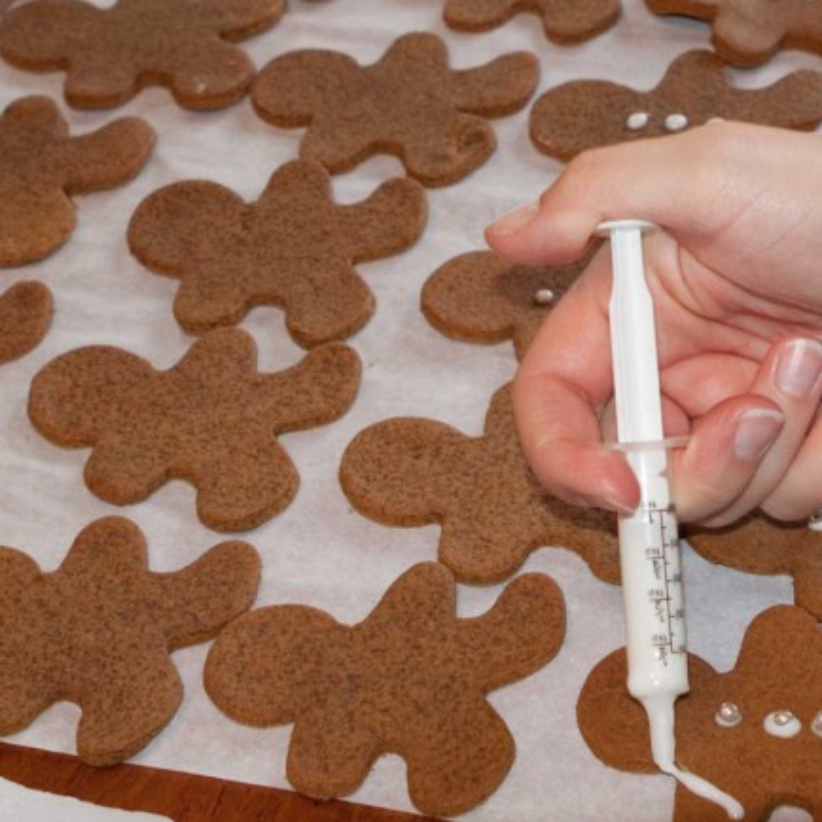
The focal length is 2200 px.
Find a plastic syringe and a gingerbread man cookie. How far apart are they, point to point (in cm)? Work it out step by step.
Plastic syringe: pixel (652, 510), depth ≈ 50.6 cm
Gingerbread man cookie: pixel (792, 735), depth ≈ 52.0 cm
Offset across the image ≈ 6.4 cm
Depth offset = 52.0 - 50.6 = 1.4 cm
Total distance = √(offset across the image² + depth offset²) = √(6.4² + 1.4²) = 6.6 cm
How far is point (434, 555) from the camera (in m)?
0.574
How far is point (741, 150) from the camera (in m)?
0.519
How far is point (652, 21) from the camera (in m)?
0.701
